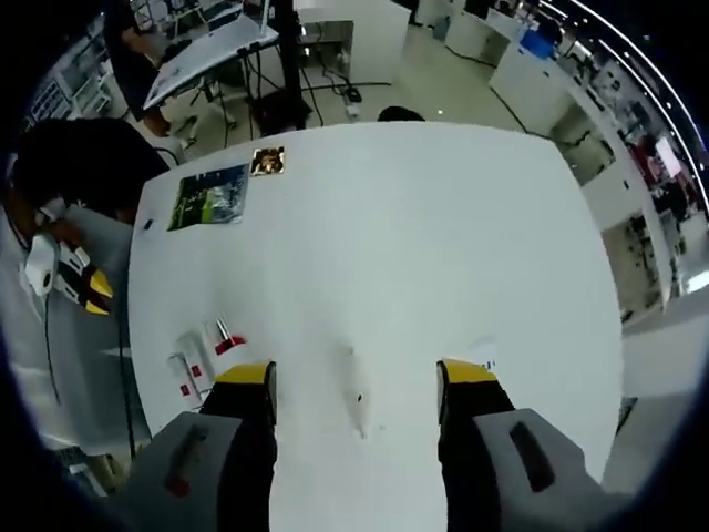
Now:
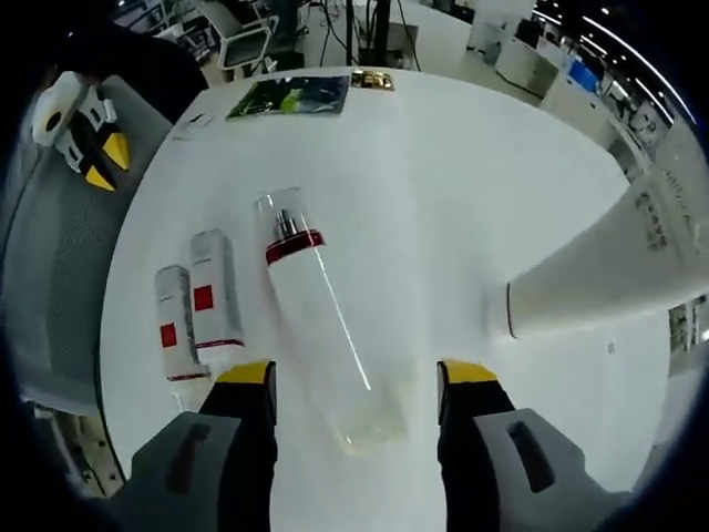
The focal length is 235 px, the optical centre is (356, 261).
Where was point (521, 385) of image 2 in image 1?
[374, 401]
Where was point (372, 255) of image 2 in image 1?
[269, 336]
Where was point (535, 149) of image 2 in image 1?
[421, 193]
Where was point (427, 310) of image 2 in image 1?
[302, 363]
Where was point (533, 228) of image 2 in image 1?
[390, 291]
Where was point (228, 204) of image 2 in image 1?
[191, 309]
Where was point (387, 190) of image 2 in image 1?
[274, 290]
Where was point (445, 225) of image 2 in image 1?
[311, 309]
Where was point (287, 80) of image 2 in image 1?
[204, 175]
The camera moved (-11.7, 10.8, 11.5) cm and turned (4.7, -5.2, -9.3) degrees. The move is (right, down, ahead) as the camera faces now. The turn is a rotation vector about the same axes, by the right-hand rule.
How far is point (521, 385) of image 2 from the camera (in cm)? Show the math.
In image 1: (374, 401)
Lens distortion: too large to triangulate
Estimated depth: about 13.4 cm
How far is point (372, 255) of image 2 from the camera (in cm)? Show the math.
In image 1: (269, 336)
Lens distortion: too large to triangulate
Estimated depth: about 17.0 cm
